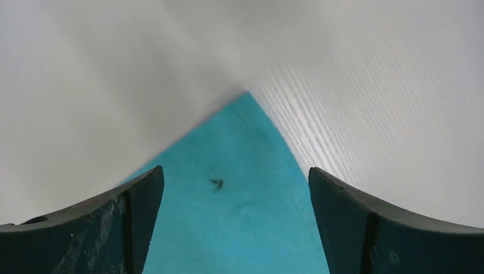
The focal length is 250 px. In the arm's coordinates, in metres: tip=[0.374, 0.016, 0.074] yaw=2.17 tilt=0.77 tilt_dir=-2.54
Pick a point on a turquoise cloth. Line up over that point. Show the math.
Turquoise cloth: at (236, 226)
Spot straight below the gripper: (236, 156)
Gap right in the picture ≈ 0.000 m
Gap up in the picture ≈ -0.063 m
Picture right, in the arm's axes = (cos(yaw), sin(yaw)) = (cos(2.17), sin(2.17)) = (-0.564, 0.826)
Picture up, in the arm's axes = (-sin(yaw), cos(yaw)) = (-0.826, -0.564)
Move = gap right · picture right + gap up · picture up = 0.000 · (-0.564, 0.826) + (-0.063) · (-0.826, -0.564) = (0.052, 0.036) m
New position = tip + move = (0.374, 0.016) + (0.052, 0.036) = (0.426, 0.052) m
Distance to move = √(0.052² + 0.036²) = 0.063 m
Lined up before moving (within 0.02 m)? 0.063 ≥ 0.02, so no
